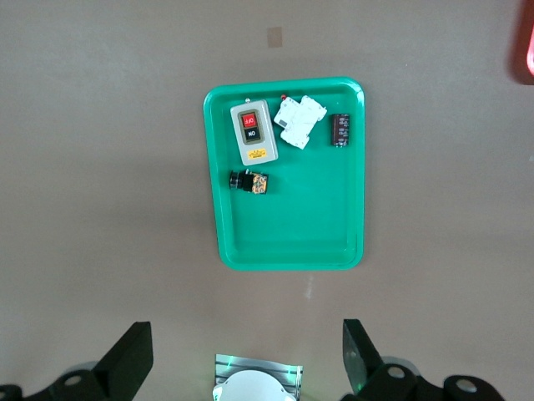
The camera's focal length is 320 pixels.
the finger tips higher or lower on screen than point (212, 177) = lower
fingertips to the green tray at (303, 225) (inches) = 17.6
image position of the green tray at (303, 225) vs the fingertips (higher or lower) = higher
